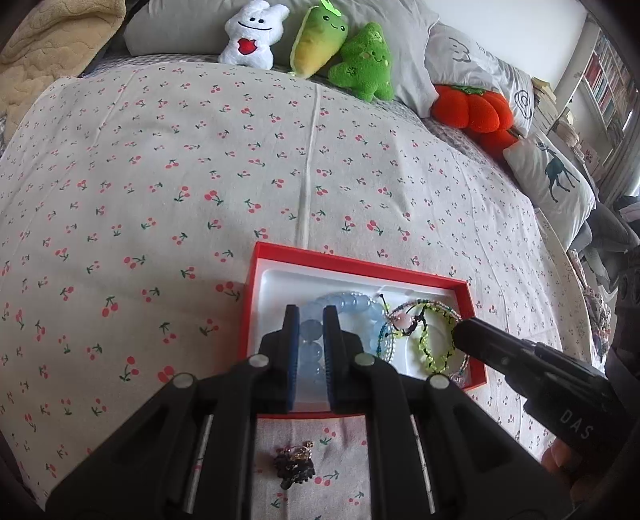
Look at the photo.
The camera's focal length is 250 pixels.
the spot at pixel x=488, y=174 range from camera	43 centimeters
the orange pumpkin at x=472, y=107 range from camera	53 centimeters
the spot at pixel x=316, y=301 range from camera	15 centimeters
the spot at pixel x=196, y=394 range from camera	6 centimeters
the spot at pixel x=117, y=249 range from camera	15 centimeters
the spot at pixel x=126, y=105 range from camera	22 centimeters
